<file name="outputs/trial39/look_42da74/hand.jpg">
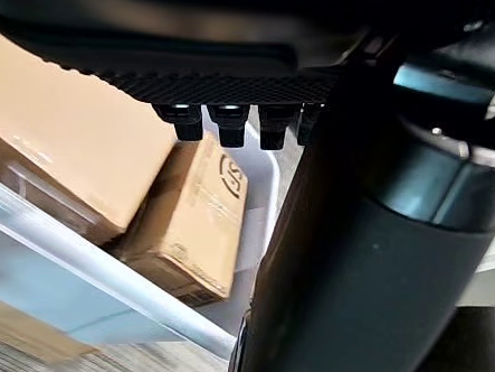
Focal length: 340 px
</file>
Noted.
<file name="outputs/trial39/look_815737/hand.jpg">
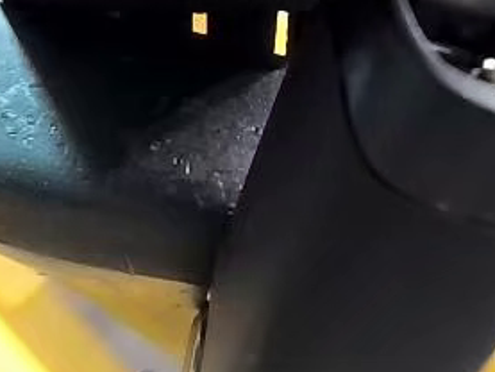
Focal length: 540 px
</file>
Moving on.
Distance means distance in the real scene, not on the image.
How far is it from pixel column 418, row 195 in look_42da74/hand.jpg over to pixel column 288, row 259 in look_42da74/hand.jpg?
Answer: 1.2 inches
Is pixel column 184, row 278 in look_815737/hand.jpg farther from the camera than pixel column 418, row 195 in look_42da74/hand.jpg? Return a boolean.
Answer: true
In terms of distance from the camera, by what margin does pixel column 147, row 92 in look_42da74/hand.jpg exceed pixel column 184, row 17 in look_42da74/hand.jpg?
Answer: 1.2 inches
